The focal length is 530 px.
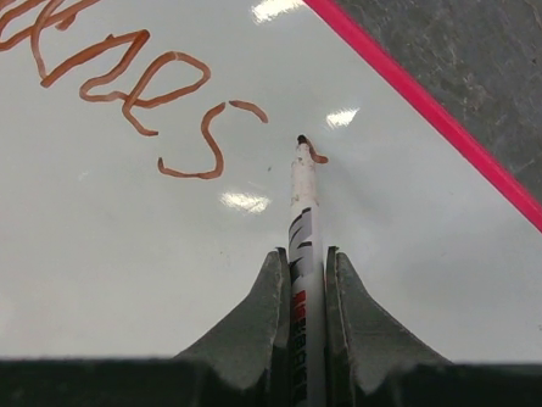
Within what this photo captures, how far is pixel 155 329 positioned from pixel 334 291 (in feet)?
0.533

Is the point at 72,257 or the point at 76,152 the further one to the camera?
the point at 72,257

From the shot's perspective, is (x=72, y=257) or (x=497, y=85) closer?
(x=72, y=257)

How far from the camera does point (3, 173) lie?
23.8 cm

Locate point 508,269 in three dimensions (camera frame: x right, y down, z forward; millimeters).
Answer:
(85, 24, 181)

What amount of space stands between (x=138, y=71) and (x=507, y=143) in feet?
1.033

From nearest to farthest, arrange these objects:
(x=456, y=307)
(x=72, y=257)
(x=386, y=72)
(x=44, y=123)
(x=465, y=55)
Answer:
(x=386, y=72)
(x=456, y=307)
(x=44, y=123)
(x=72, y=257)
(x=465, y=55)

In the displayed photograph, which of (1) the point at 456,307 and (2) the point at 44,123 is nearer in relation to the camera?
(1) the point at 456,307

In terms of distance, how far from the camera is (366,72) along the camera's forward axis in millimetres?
169

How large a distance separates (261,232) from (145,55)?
3.05 inches

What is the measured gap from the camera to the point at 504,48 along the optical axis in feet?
1.338

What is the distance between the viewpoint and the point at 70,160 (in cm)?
22.3

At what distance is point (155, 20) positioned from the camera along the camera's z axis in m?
0.185

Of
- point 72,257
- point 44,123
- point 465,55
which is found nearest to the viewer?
point 44,123

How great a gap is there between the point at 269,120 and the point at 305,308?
0.101 metres

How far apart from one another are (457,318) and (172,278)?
0.120 meters

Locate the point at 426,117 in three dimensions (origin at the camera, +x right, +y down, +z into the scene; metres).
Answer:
(0.051, -0.028, 0.169)

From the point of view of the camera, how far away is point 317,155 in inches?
7.35

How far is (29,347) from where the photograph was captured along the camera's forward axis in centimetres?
28.5

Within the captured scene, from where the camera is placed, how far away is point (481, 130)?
402mm

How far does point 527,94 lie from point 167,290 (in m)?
0.331

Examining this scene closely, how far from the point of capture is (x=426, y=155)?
0.174 metres

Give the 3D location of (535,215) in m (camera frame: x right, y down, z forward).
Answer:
(0.089, 0.004, 0.169)
